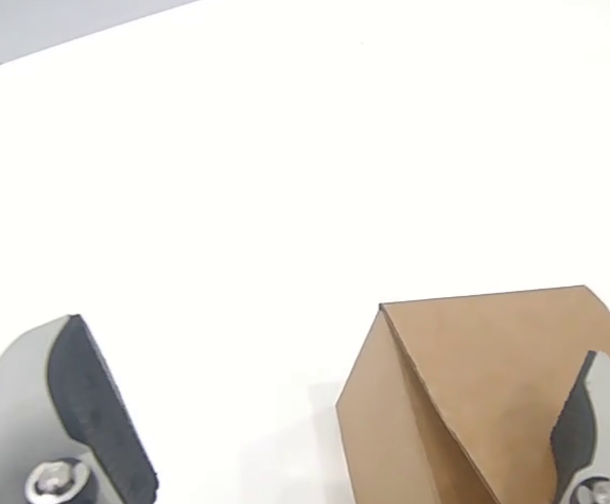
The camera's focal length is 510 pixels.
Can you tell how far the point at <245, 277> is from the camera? 25.7 cm.
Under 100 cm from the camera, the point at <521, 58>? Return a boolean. True
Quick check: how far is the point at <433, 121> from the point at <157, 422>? 27.3 cm.
